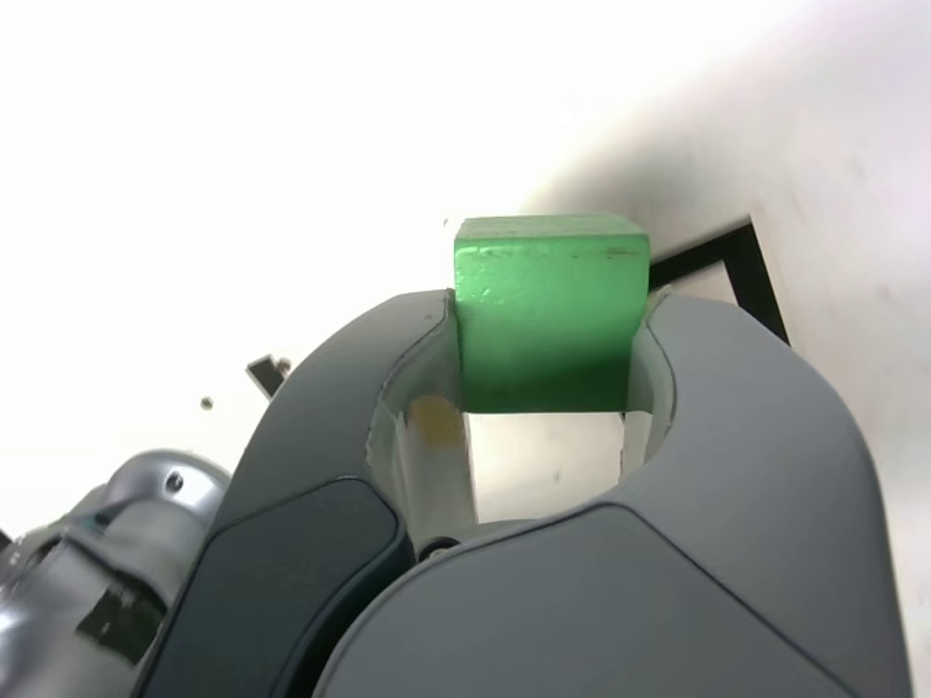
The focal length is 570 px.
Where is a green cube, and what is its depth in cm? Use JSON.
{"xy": [550, 287], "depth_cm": 10.6}
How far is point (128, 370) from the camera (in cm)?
35.7
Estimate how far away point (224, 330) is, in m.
0.336
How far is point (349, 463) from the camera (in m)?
0.077
